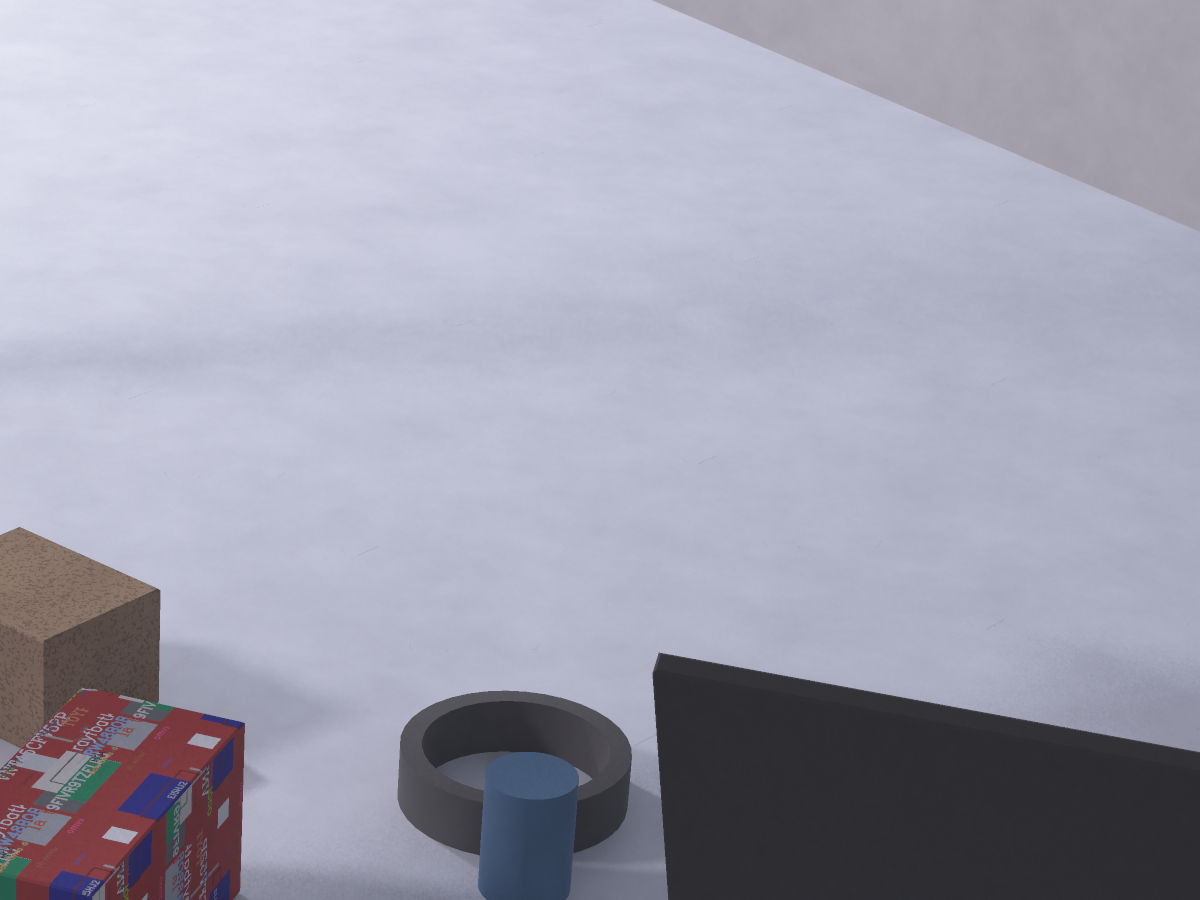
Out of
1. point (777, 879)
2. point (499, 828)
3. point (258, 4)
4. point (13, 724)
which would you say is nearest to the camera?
point (777, 879)

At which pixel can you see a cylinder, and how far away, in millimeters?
(528, 827), 1206 millimeters

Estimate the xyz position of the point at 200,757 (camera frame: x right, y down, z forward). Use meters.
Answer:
(-0.145, 0.112, 1.162)

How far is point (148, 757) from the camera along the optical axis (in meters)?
1.159

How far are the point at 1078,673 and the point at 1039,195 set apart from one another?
0.648 metres

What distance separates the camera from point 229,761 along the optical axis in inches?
46.46

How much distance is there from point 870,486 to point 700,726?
0.620m

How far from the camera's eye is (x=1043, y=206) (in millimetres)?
2003

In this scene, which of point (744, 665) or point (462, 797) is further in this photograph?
point (744, 665)

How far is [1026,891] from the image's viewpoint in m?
1.017

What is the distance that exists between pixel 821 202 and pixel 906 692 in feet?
2.073

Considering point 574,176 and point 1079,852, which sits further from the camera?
point 574,176

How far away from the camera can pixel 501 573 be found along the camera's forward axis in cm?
148.2

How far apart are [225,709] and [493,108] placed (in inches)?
32.68

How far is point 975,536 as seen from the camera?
1555 mm

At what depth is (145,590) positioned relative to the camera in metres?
1.322

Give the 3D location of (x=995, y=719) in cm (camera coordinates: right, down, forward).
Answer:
(11.8, 8.1, 95.8)

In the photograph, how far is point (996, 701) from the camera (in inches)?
55.22
